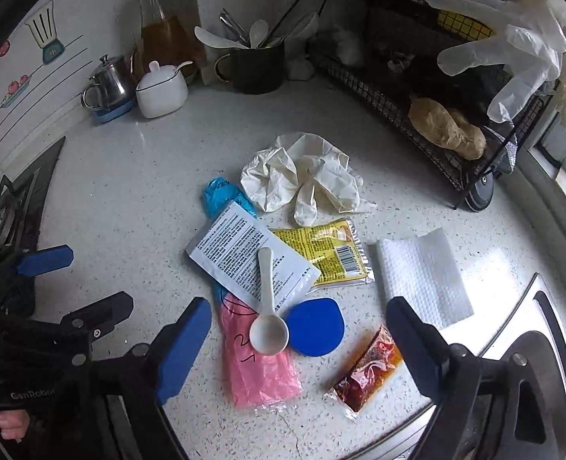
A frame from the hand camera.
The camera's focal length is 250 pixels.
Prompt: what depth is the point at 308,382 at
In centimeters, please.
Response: around 15.6 cm

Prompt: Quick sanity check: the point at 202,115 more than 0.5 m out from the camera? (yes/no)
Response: no

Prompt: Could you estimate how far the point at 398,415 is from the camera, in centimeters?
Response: around 13.4 cm

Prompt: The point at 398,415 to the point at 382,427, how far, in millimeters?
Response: around 17 mm

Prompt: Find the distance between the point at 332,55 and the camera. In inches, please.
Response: around 12.3 in

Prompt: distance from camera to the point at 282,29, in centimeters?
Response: around 29.7 cm

